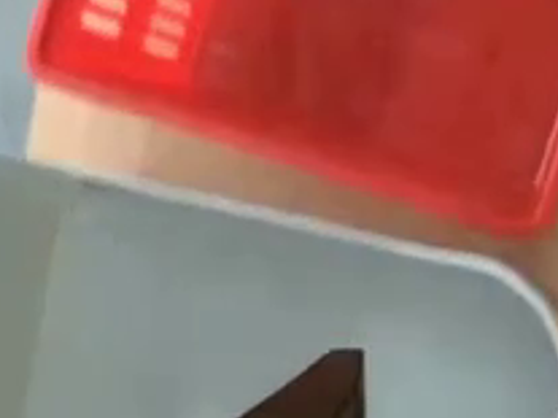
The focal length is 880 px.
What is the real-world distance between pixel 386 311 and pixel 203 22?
113mm

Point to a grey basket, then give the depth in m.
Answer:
(173, 397), 0.295 m

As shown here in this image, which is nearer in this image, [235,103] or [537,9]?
[537,9]

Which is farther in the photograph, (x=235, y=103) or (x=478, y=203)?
(x=235, y=103)

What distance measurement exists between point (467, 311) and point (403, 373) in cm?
2.9

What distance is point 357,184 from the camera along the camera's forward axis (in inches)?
8.26

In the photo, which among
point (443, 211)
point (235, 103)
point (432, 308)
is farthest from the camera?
point (235, 103)

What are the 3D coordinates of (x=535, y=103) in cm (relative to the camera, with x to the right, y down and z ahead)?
(7.6, -3.1, 25.0)

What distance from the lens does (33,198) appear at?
288 mm

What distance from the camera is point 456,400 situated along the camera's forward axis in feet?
0.86

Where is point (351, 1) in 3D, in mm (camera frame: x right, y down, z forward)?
(24, -66, 280)

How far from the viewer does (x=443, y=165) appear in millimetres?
262

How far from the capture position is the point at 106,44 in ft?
0.89

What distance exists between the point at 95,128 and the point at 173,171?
0.04 metres

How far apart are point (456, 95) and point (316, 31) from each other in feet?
0.17

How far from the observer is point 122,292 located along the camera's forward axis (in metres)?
0.30

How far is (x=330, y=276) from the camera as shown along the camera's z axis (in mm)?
275

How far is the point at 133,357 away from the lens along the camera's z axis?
0.30 meters
